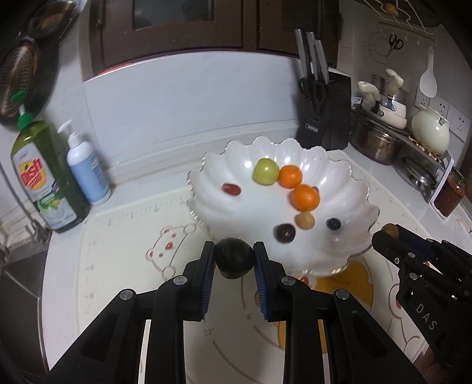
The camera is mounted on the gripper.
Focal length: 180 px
- Of the green fruit @ x=266, y=169 and the dark fruit @ x=235, y=258, which object has the smaller physical size? Answer in JSON.
- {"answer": "dark fruit"}
- Imagine someone sliding the dark fruit @ x=235, y=258 over to the white scalloped bowl @ x=320, y=251. Right or left, in the image? Answer in JSON.
- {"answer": "right"}
- For reaching the green fruit @ x=266, y=169, does the dark fruit @ x=235, y=258 go up or down in the picture? Answer in JSON.
- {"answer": "up"}
- With respect to the white scalloped bowl @ x=320, y=251, where is the dark fruit @ x=235, y=258 in depth from the camera: farther or closer? Answer in JSON.
- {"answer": "closer"}
- does moving the dark fruit @ x=235, y=258 to the green fruit @ x=266, y=169 mean bringing it closer to the camera or farther from the camera? Answer in JSON.
- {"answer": "farther"}
- With respect to the image's vertical axis, is the green fruit @ x=266, y=169 displaced down or up from the white scalloped bowl @ x=320, y=251? Answer in JSON.
- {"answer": "up"}
